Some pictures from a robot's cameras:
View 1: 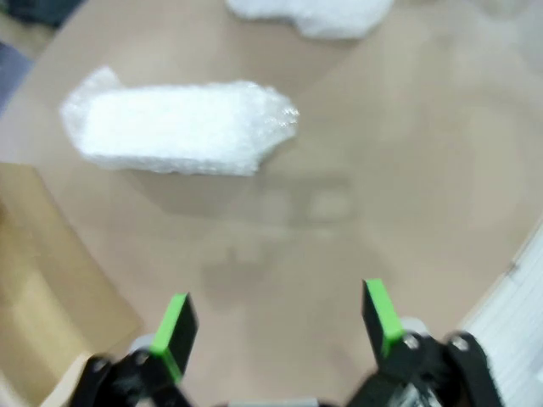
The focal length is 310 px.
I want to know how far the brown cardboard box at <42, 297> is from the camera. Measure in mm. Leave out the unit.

297

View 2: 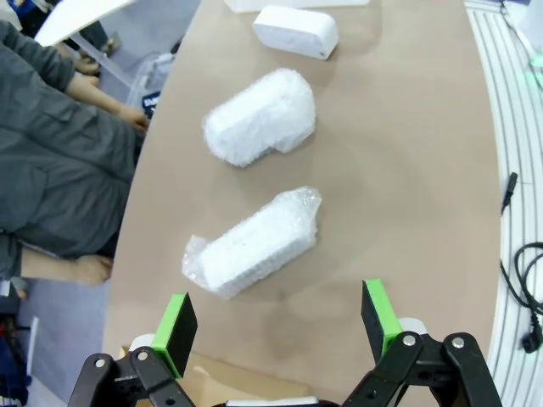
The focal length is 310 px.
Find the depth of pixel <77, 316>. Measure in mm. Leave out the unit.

1662

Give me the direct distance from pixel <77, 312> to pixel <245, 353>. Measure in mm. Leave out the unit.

1861

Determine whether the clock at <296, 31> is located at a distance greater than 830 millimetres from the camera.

No.

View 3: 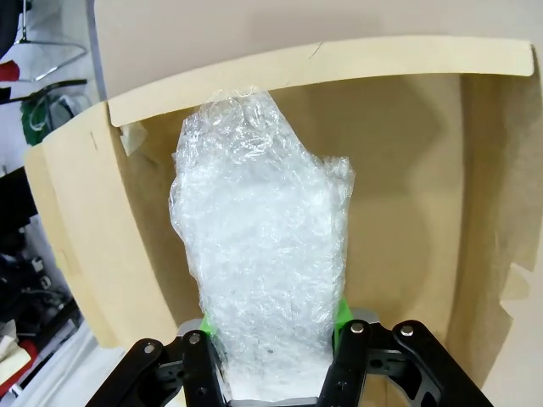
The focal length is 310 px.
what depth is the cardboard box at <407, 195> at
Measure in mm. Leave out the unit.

195

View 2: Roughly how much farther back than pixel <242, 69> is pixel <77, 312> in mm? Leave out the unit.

1153

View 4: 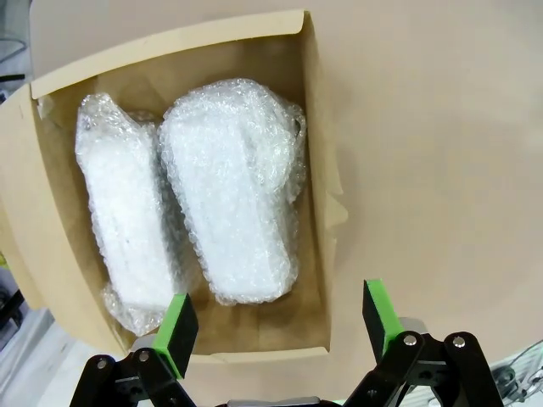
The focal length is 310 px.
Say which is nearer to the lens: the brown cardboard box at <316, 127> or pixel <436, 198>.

brown cardboard box at <316, 127>

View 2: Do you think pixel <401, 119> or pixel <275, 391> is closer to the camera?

pixel <275, 391>

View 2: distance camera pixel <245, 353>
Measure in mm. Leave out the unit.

391

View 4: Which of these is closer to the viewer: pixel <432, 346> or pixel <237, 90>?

pixel <432, 346>

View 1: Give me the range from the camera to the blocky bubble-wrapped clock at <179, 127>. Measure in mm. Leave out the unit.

197

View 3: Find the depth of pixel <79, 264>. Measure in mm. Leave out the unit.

244

